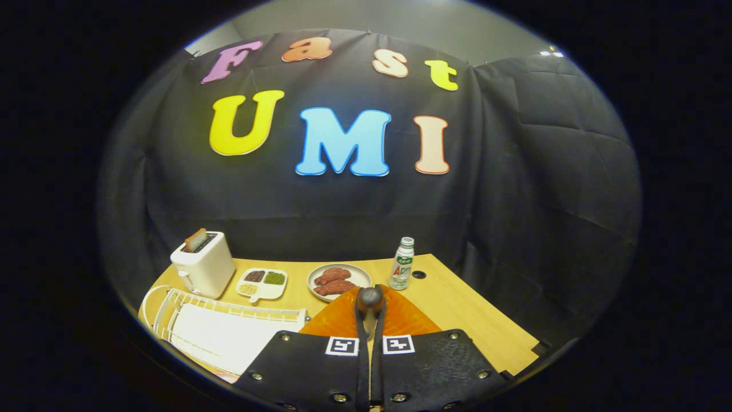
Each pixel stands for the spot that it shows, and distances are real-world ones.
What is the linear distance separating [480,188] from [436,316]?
2.564 ft

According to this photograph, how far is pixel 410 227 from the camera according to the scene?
0.82 meters

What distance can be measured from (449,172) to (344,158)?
1.588ft

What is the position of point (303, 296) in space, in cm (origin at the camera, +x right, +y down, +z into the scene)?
(-20.0, 27.8, 47.7)

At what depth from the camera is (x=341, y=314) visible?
0.315 feet

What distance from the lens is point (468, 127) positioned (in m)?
0.77

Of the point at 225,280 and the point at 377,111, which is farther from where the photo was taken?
the point at 377,111

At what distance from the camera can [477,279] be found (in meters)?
0.87

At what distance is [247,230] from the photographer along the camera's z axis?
2.083 ft

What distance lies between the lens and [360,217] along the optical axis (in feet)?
2.47

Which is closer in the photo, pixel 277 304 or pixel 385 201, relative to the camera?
pixel 277 304

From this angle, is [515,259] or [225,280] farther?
[515,259]

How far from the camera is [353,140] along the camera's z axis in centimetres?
66.6

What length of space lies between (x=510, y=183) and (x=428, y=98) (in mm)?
601

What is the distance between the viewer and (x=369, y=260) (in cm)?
81.1

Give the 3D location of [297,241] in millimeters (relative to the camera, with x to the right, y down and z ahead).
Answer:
(-299, 130, 705)

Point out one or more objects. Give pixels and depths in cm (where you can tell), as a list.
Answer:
- spoon (370,298)
- counter (457,309): 42.8 cm

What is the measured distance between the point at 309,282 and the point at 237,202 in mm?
448
